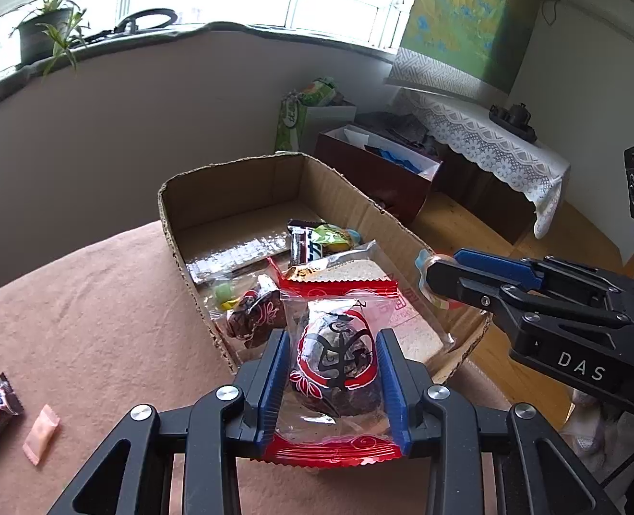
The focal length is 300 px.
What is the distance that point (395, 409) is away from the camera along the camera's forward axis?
0.076 m

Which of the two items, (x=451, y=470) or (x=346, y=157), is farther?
(x=346, y=157)

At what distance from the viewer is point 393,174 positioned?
0.665 meters

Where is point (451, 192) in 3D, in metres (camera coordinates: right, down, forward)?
(0.636, -0.313, 1.276)

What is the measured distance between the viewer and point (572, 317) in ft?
0.282

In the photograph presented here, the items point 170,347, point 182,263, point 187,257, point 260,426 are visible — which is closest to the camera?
point 260,426

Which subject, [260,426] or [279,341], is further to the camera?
[279,341]

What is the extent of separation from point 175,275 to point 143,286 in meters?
0.033

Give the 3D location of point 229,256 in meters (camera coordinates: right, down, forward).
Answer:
(-0.082, -0.001, 0.268)

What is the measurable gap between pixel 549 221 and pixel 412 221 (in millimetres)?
480

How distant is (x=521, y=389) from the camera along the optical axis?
468 millimetres

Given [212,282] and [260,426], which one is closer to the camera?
[260,426]

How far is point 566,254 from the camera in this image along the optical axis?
0.951 meters

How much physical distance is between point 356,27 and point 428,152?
1.315 m

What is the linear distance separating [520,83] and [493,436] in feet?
7.710

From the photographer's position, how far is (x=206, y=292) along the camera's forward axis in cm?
23.3

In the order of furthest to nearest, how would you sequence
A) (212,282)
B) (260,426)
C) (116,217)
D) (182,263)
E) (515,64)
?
(515,64)
(116,217)
(212,282)
(182,263)
(260,426)

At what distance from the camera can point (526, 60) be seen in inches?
52.14

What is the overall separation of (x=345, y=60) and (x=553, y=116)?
5.589 feet

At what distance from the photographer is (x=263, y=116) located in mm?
760

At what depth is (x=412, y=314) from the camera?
0.674 feet

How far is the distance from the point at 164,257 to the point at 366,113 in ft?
2.874

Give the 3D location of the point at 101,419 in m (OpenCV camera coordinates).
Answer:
(-0.152, 0.111, 0.141)
